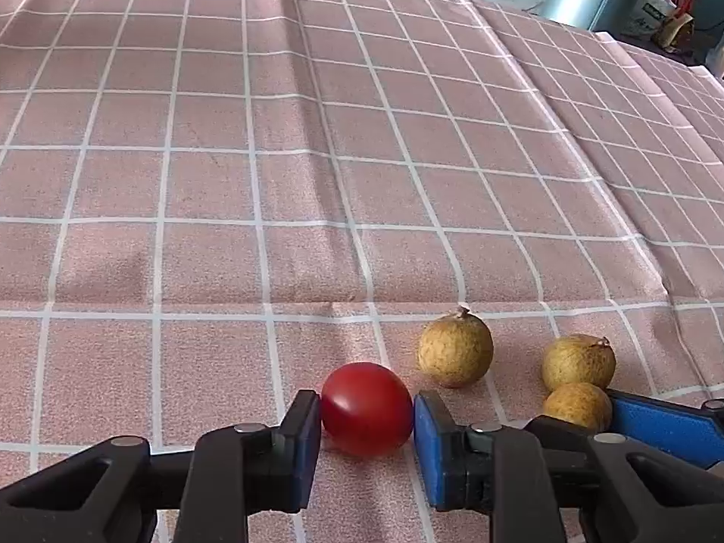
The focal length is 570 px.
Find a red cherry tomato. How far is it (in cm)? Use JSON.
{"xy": [367, 408], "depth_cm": 14.6}
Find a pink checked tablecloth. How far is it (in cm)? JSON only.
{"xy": [220, 142], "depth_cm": 25.0}
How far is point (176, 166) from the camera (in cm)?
23.1
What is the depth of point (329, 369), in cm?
18.8
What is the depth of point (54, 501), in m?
0.074
